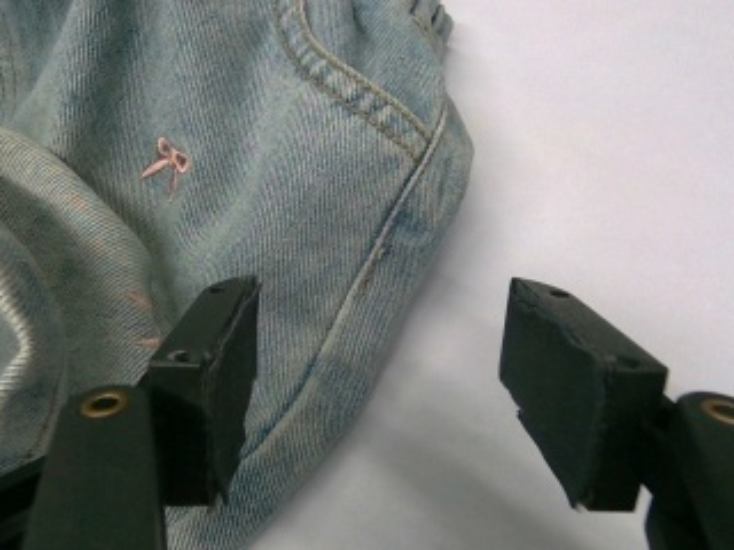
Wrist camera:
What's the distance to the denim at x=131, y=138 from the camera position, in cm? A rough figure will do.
Around 16 centimeters.
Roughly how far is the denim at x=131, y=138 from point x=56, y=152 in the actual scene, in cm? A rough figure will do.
Around 2 centimeters.
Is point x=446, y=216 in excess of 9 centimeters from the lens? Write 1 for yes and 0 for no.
1
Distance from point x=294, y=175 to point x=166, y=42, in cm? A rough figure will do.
Around 6 centimeters.
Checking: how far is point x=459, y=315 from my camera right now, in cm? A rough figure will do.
Around 15 centimeters.
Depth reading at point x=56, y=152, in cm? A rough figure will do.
Around 15 centimeters.
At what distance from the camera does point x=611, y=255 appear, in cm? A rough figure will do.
Around 16 centimeters.
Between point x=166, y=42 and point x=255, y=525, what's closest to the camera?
Point x=255, y=525.
